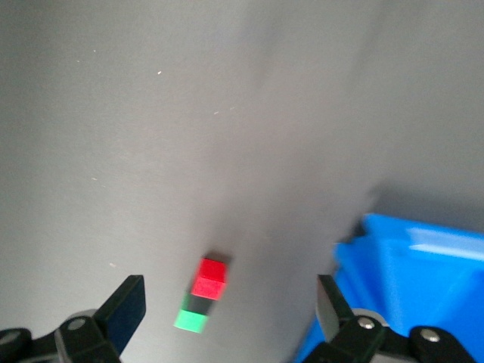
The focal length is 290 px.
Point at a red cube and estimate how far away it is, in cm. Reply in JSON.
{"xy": [210, 277], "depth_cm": 37.1}
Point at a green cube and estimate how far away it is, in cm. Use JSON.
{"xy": [189, 321], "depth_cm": 39.9}
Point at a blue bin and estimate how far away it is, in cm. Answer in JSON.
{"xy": [416, 272], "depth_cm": 38.3}
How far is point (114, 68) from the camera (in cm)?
29.2
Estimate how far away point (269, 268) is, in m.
0.417
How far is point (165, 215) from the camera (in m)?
0.368
